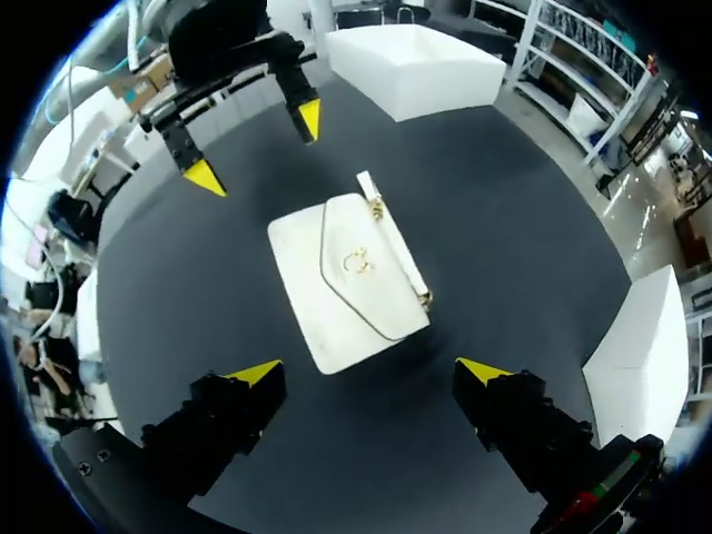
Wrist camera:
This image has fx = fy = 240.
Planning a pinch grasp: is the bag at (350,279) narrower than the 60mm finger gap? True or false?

False.

